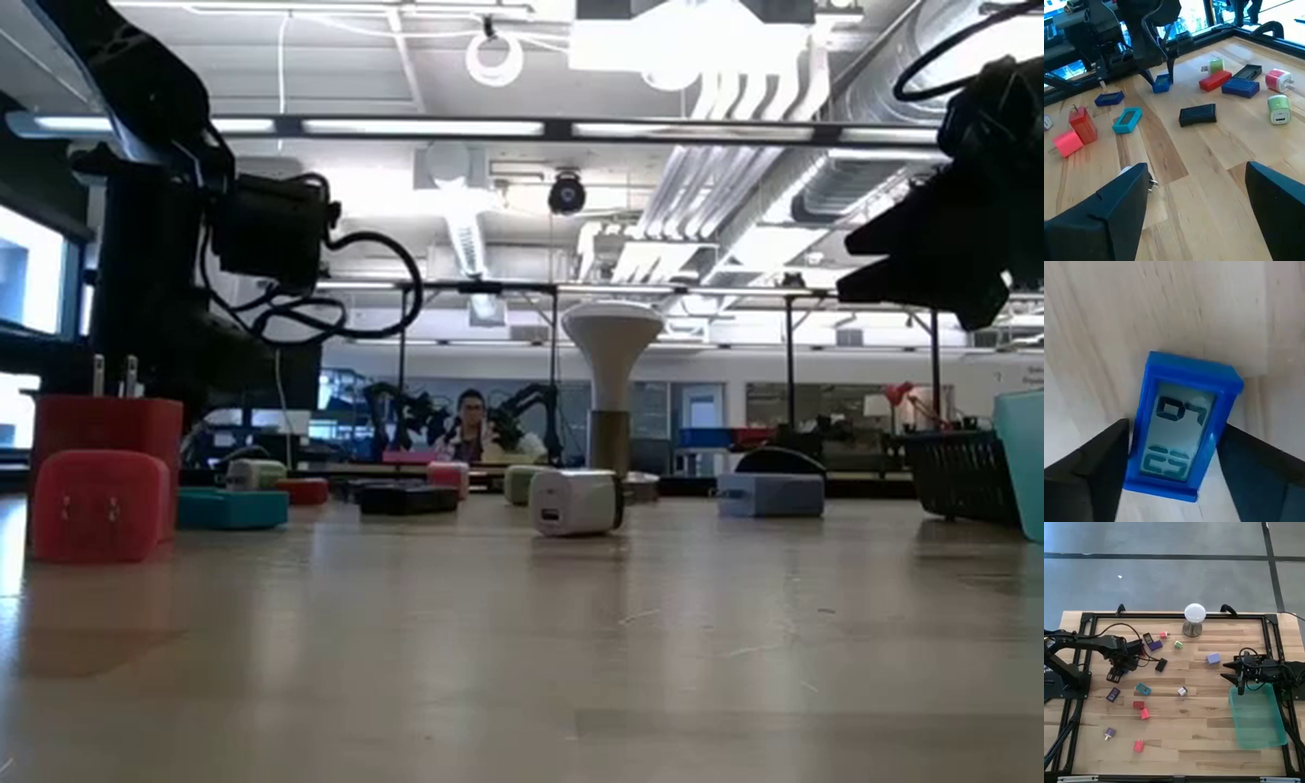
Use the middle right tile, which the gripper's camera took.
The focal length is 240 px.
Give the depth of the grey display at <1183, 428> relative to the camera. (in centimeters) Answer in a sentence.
The grey display at <1183, 428> is at a depth of 8.6 cm.
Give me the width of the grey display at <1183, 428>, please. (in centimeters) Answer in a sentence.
To grasp the grey display at <1183, 428>, the gripper must open about 2.0 cm.
